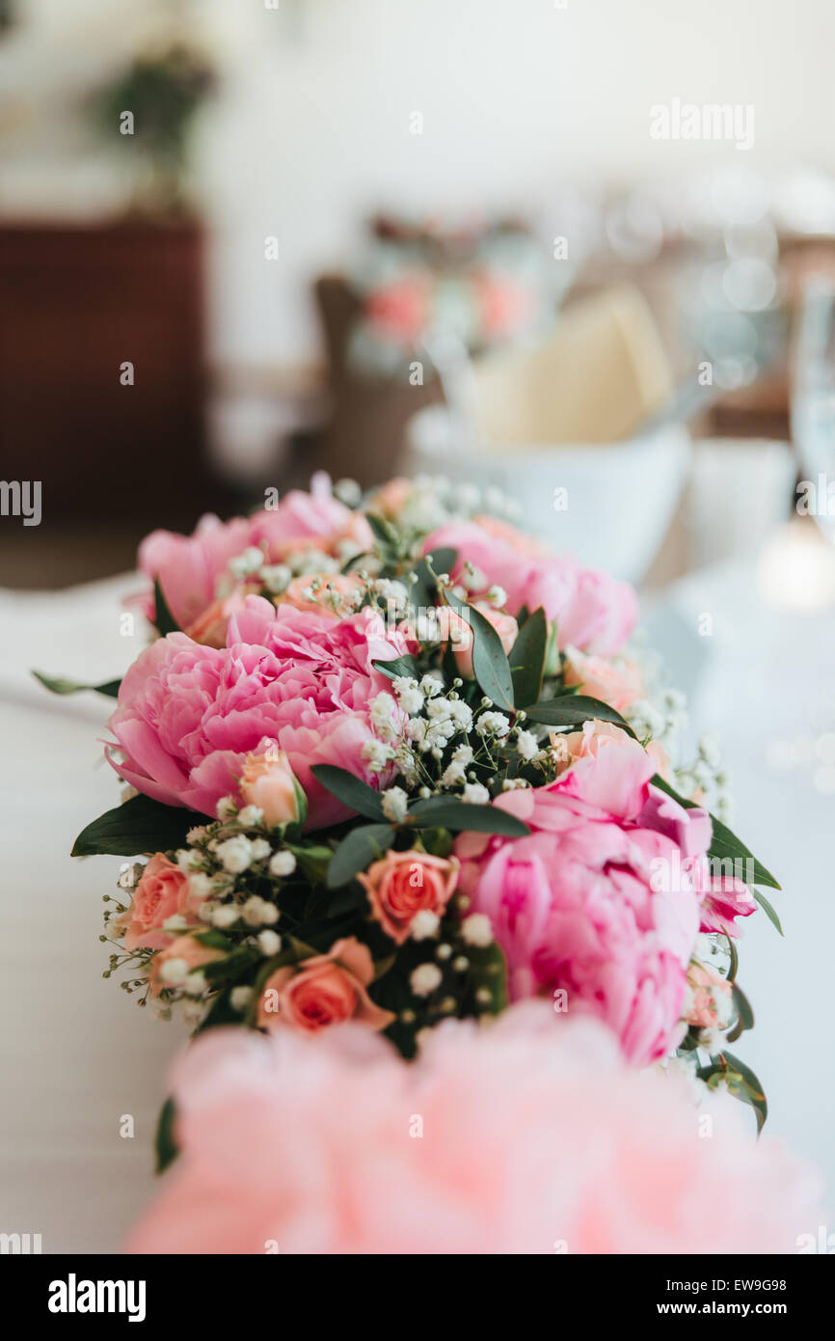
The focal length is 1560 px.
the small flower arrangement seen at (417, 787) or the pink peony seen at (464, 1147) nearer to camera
pink peony
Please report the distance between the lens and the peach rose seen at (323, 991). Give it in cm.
43.2
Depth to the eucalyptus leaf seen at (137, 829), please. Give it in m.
0.525
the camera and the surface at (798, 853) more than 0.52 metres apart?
Yes.
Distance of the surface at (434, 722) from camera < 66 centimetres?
Yes.
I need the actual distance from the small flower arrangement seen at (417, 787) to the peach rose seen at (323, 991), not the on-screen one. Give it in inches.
3.6
